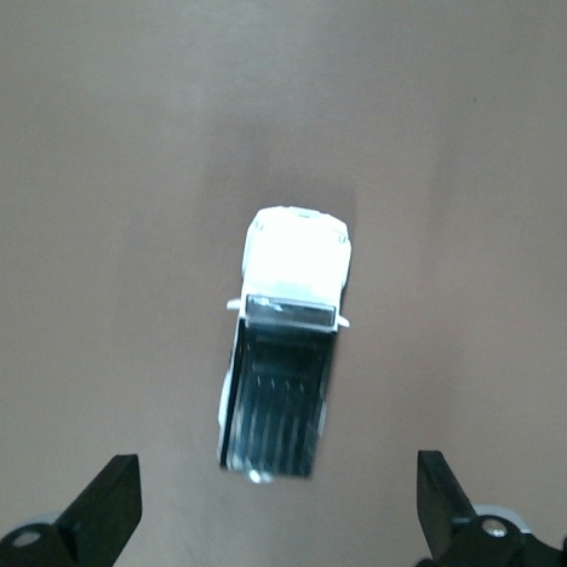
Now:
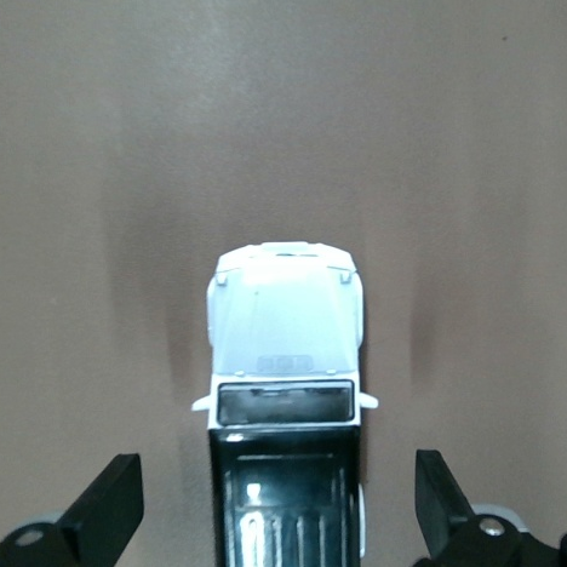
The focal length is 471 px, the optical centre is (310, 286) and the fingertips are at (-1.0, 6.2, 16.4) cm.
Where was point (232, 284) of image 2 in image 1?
[268, 228]
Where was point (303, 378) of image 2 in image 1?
[303, 300]
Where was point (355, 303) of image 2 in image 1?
[345, 259]
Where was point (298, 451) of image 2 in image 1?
[295, 340]
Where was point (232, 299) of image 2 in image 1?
[267, 238]
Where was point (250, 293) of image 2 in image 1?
[279, 236]
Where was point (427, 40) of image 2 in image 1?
[422, 91]
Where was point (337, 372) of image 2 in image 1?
[326, 300]
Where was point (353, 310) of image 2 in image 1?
[343, 263]
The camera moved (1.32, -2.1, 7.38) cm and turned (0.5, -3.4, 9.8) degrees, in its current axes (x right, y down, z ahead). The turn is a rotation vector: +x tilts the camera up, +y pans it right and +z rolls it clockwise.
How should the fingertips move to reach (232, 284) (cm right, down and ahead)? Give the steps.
In image 1: (268, 228)
Lens distortion: small
Corrected for the turn = (268, 228) rotated by (-0.5, 3.4, -9.8) degrees = (287, 238)
Shift in x = 287 − 232 = 55 px
Pixels from centre = 287 − 310 = -23 px
Depth = (focal length × move right − pixels from centre × move ahead) ÷ shift = (471 × 1.32 − (-23) × 7.38) ÷ 55 = (621.72 − (-169.74)) ÷ 55 = 791.46 ÷ 55 = 14.4 cm
Right of the camera = (x − centre x) × depth ÷ focal length = (232 − 310) × 14.4 ÷ 471 = -2.4 cm
Down from the camera = (y − centre y) × depth ÷ focal length = (284 − 286) × 14.4 ÷ 471 = -0.1 cm
Offset = (right, down, depth) − fingertips = (-2.4, -0.1, 14.4) − (-1.0, 6.2, 16.4) = (-1.4, -6.3, -2.0) cm
Would closing now pinch that exact spot? no
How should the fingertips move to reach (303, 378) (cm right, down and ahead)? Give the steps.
In image 1: (303, 300)
Lens distortion: small
Corrected for the turn = (303, 300) rotated by (-0.5, 3.4, -9.8) degrees = (334, 303)
Shift in y = 303 − 378 = -75 px
Pixels from centre = 303 − 286 = 17 px
Depth = (focal length × move down − pixels from centre × move ahead) ÷ shift = (471 × (-2.1) − 17 × 7.38) ÷ (-75) = (-989.1 − 125.46) ÷ (-75) = -1114.56 ÷ (-75) = 14.9 cm
Right of the camera = (x − centre x) × depth ÷ focal length = (303 − 310) × 14.9 ÷ 471 = -0.2 cm
Down from the camera = (y − centre y) × depth ÷ focal length = (378 − 286) × 14.9 ÷ 471 = 2.9 cm
Offset = (right, down, depth) − fingertips = (-0.2, 2.9, 14.9) − (-1.0, 6.2, 16.4) = (0.8, -3.3, -1.5) cm
Would closing now pinch that exact spot? no
